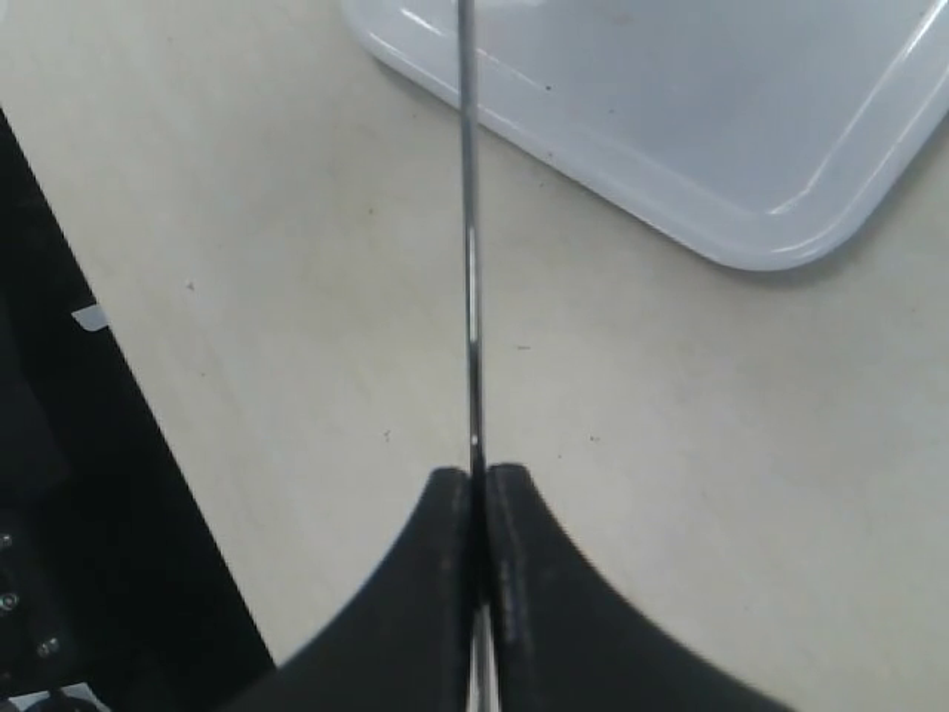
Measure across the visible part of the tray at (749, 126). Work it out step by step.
Physical size ~ 12.7 cm
Opposite edges: (500, 134), (928, 134)
Size in the image = 928 - 500 = 428 px
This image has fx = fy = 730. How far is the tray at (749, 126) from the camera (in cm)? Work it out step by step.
Distance from the camera = focal length * physical size / size in the image = 730 * 12.7 / 428 = 21.7 cm
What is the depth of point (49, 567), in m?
0.405
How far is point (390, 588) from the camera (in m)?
0.081
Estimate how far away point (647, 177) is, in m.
0.238
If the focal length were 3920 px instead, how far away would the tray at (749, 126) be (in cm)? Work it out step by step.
Distance from the camera = focal length * physical size / size in the image = 3920 * 12.7 / 428 = 116.3 cm
